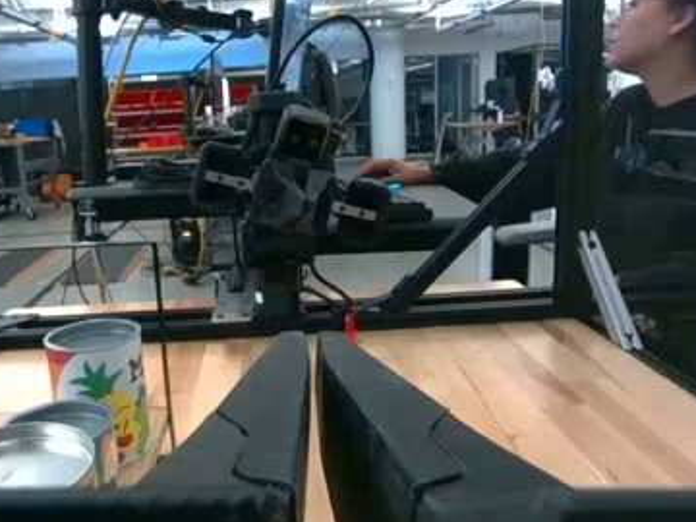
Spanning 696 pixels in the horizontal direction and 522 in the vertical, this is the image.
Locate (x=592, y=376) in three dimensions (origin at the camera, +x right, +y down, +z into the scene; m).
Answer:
(0.235, 0.112, 0.655)

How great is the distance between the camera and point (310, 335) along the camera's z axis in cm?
76.9

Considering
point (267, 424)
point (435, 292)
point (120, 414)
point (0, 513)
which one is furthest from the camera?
point (435, 292)

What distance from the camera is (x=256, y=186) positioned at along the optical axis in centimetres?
57.3

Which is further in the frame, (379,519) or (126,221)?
(126,221)

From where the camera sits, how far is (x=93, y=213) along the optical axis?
114.8cm

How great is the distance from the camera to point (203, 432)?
6.8 cm

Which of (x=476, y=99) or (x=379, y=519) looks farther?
(x=476, y=99)

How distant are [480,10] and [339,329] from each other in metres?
4.55

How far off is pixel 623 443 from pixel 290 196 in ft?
1.09

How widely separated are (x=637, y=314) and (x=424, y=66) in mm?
4322

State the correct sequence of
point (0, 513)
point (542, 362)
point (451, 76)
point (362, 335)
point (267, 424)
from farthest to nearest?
1. point (451, 76)
2. point (362, 335)
3. point (542, 362)
4. point (267, 424)
5. point (0, 513)

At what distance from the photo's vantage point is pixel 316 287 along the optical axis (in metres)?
1.03

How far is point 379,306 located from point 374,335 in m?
0.04

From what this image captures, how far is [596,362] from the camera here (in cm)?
68.8

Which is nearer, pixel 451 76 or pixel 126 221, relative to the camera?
pixel 126 221

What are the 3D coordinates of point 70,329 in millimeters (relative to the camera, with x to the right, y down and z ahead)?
(-194, 48, 415)

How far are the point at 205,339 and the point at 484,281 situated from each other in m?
0.43

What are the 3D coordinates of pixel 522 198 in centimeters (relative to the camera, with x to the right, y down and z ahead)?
(20.8, -7.7, 79.9)

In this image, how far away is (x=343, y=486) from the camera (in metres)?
0.09

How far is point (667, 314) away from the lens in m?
0.84

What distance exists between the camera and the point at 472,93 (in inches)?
193.95

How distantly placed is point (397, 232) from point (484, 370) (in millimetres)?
526
